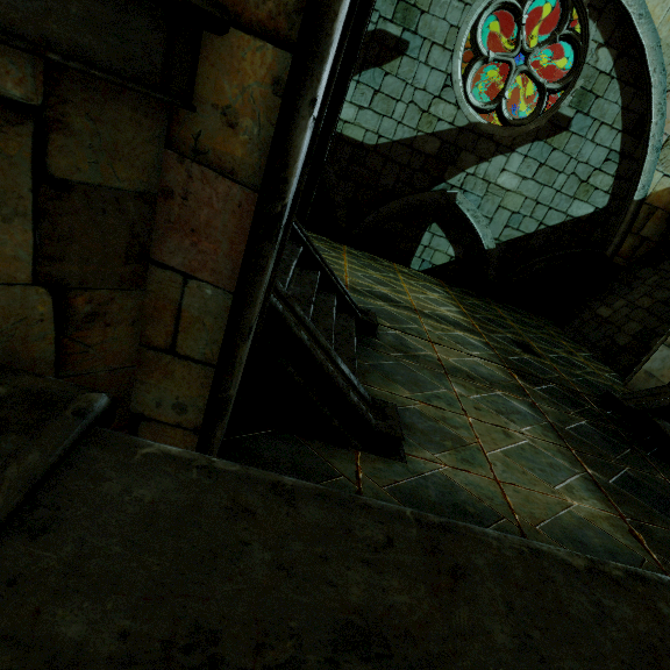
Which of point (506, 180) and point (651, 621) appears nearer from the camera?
point (651, 621)

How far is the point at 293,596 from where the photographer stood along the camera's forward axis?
106 centimetres

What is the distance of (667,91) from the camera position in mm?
8464

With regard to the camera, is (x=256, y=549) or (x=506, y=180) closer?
(x=256, y=549)

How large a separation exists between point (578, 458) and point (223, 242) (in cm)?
475

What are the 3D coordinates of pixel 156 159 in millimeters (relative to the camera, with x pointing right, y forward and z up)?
(-645, 1362, 631)

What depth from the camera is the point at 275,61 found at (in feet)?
4.08

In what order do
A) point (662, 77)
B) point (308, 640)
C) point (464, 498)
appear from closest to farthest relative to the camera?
point (308, 640) < point (464, 498) < point (662, 77)

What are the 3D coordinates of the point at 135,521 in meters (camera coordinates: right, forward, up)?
(-0.59, 1.08, -0.55)

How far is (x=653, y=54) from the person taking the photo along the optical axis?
8.16m

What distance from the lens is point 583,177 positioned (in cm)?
931

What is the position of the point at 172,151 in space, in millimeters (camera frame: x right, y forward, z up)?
(-586, 1363, 660)

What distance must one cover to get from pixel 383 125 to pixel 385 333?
19.2 feet

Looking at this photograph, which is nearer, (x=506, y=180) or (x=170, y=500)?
(x=170, y=500)

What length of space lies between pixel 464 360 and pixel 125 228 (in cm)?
527

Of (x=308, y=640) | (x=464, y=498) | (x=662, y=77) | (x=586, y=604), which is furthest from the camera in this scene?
(x=662, y=77)

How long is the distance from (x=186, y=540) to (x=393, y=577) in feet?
2.22

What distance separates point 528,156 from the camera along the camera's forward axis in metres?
9.11

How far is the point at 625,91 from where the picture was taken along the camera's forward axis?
853 centimetres

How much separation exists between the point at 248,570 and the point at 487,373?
5240mm

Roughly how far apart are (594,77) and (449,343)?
733 cm

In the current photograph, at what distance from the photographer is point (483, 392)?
5.01 metres

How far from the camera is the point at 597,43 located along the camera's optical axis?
816cm
